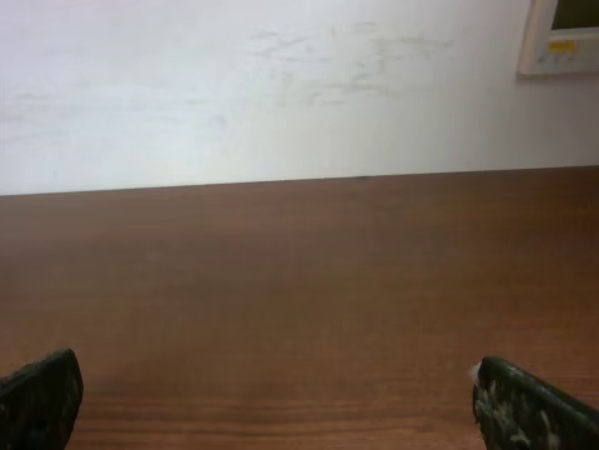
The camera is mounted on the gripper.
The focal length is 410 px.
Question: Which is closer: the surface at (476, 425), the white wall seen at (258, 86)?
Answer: the surface at (476, 425)

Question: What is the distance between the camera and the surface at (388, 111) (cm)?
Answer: roughly 59 cm

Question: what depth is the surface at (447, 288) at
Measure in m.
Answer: roughly 0.40 m

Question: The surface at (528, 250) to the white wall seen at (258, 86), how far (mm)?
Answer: roughly 392 mm

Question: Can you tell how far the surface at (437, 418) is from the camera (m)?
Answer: roughly 0.27 m

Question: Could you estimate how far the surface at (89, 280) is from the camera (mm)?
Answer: roughly 417 mm

